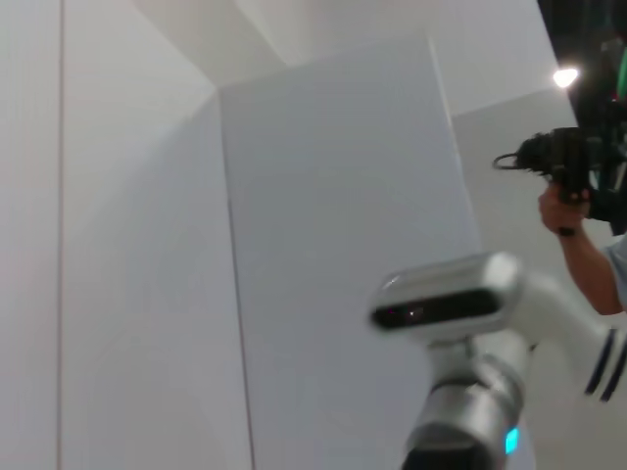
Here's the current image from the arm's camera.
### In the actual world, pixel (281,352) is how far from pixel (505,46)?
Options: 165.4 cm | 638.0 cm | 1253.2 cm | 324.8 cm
165.4 cm

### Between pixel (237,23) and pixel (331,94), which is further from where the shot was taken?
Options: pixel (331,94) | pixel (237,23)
pixel (237,23)

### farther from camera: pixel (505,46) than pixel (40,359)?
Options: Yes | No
Yes

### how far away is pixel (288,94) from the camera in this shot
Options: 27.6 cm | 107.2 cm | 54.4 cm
107.2 cm

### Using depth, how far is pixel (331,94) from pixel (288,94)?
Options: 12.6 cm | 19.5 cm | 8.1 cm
8.1 cm

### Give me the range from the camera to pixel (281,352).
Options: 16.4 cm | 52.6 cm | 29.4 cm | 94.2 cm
94.2 cm

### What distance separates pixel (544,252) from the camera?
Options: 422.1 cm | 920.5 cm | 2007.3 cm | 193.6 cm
193.6 cm

